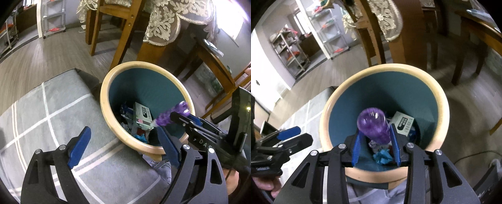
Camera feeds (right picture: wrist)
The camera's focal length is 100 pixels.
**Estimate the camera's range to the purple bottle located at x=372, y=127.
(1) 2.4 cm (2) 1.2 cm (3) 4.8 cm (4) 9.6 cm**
4

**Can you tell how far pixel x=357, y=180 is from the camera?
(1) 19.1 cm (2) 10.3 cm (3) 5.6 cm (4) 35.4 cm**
2

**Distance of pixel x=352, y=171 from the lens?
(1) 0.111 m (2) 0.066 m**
1

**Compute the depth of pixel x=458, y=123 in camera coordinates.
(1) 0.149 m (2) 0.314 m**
2

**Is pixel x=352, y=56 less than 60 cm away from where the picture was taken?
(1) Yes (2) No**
2

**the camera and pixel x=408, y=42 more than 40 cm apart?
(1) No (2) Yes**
1

